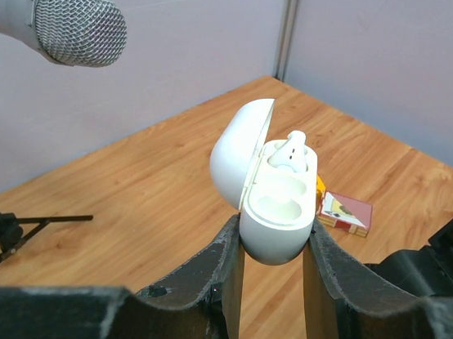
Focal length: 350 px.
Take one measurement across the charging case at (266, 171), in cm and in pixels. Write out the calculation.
Actual size ≈ 5.5 cm
Endpoints: (238, 111), (302, 249)
Size in the image = √((302 − 238)² + (249 − 111)²) = 152 px
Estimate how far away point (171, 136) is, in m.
0.723
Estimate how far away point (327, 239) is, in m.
0.119
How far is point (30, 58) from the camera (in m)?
0.495
